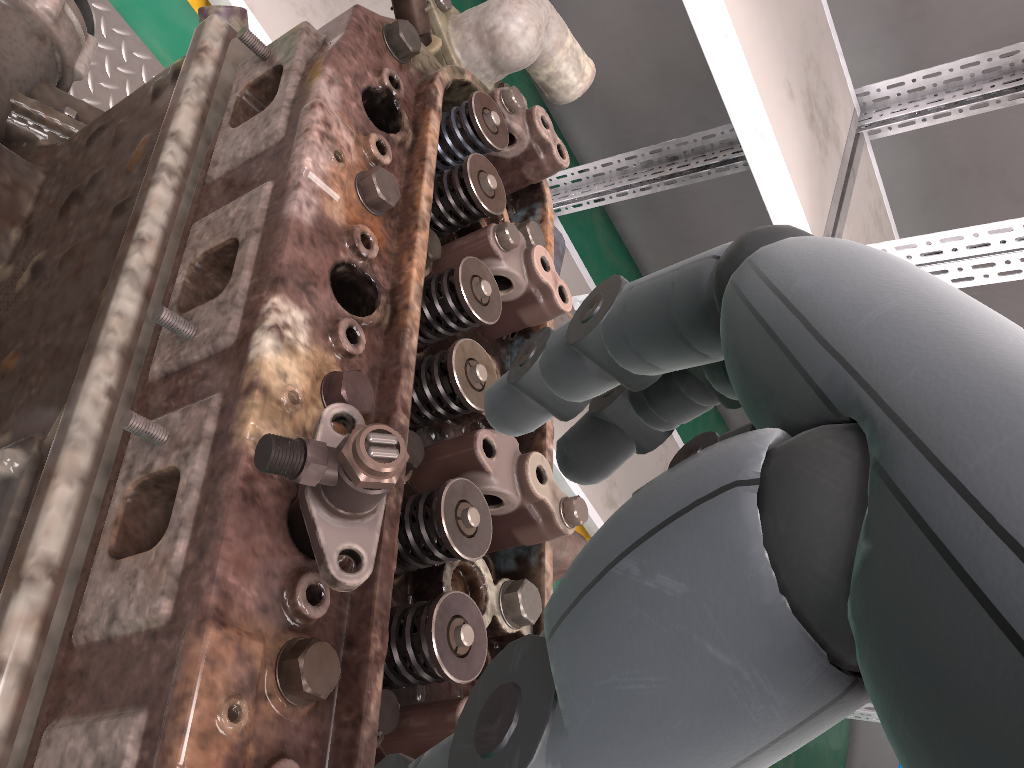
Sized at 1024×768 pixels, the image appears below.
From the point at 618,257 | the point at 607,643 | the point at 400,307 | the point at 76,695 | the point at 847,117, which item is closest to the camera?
the point at 607,643

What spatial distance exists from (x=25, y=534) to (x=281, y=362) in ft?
0.412

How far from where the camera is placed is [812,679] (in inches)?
3.26

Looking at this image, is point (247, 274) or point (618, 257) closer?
point (247, 274)

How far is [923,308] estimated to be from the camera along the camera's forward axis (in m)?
0.094

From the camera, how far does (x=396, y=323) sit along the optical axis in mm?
420

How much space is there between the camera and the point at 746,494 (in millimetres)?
86

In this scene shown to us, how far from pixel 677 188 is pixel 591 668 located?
187.5cm

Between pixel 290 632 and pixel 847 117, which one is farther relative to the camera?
pixel 847 117

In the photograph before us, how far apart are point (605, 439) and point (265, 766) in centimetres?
17.8

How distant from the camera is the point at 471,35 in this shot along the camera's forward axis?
0.591 metres

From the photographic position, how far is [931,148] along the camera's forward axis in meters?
1.615

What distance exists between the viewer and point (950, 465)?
0.072 metres

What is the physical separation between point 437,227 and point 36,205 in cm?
28.8

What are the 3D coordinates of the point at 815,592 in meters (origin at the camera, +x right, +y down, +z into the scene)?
(0.028, 0.019, 0.081)

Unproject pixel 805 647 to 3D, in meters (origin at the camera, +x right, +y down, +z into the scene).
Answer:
(0.027, 0.024, 0.082)

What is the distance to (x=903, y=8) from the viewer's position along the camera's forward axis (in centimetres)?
144.7

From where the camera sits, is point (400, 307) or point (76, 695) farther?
point (400, 307)

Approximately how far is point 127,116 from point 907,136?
1459 mm

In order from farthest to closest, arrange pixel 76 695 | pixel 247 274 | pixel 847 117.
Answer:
pixel 847 117 → pixel 247 274 → pixel 76 695

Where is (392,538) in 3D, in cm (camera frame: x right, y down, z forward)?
(-4.9, 6.3, 36.3)

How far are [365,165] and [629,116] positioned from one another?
4.715 feet

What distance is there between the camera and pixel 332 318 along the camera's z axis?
393 millimetres
